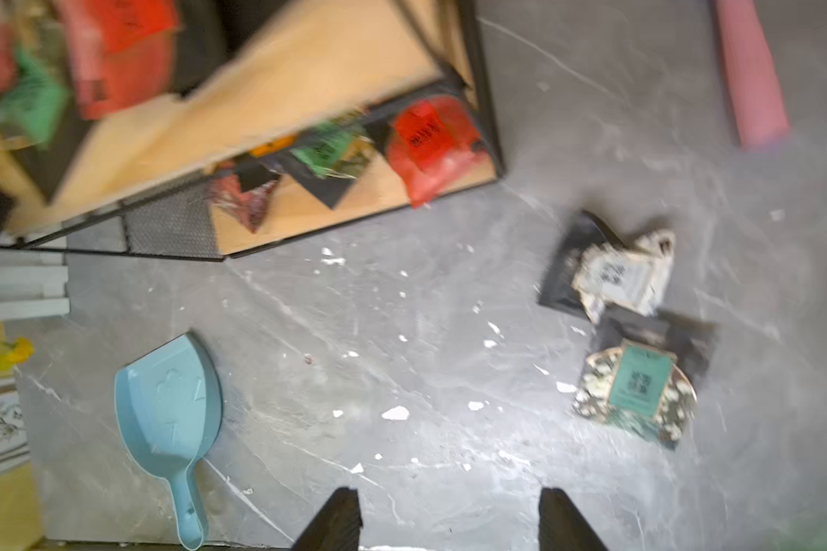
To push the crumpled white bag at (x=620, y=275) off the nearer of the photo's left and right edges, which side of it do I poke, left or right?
Left

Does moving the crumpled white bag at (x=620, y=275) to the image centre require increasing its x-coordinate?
No

